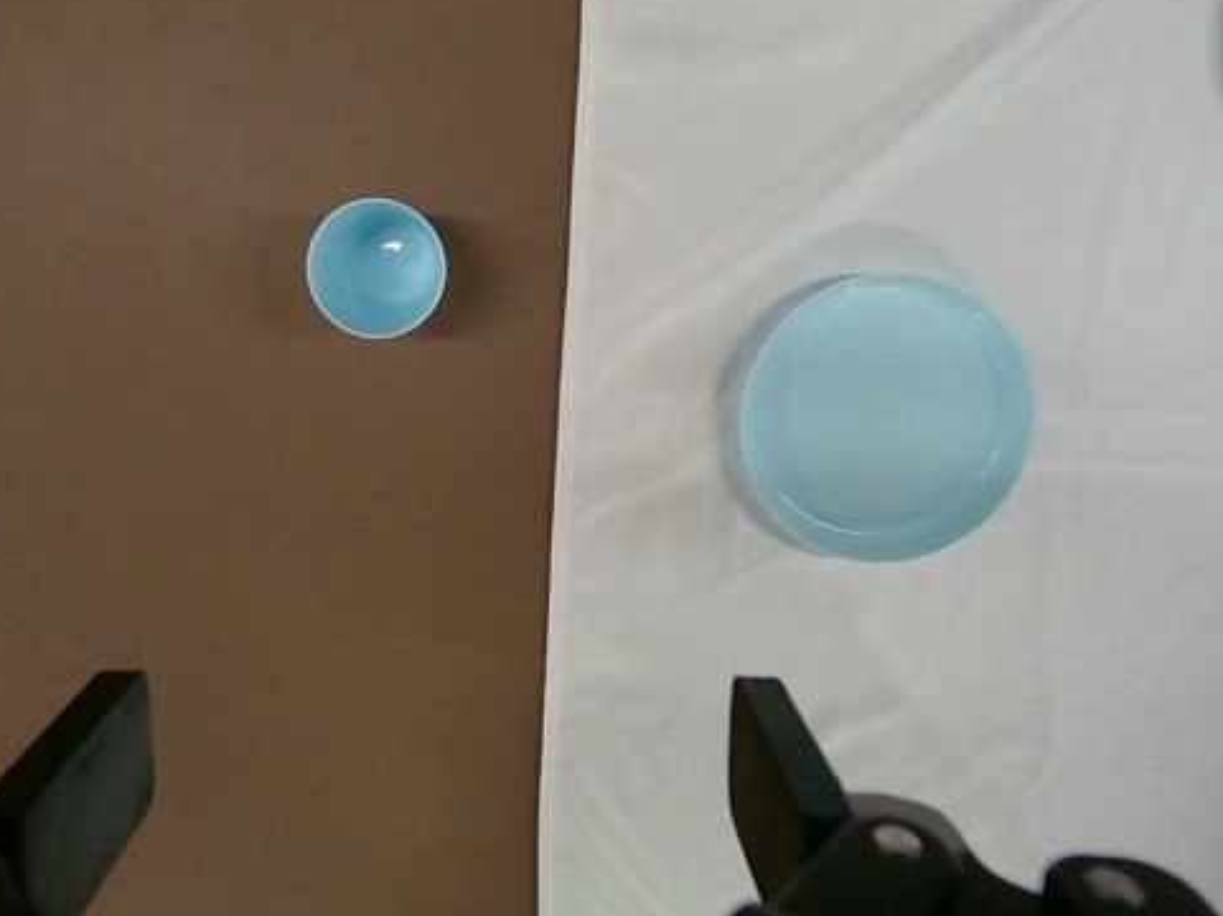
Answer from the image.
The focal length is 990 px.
which one is shorter in length in real life, the blue plate near (886, 416) or the blue cup? Return JSON.
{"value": "blue cup"}
From the blue cup near (375, 265), in which camera directions and by how much does the blue plate near (886, 416) lie? Left/right, up/down, forward/back please. Give it in cm. Use signs: + is right and up and forward. Return JSON.
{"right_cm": 32.5, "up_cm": -9.5, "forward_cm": 0.9}
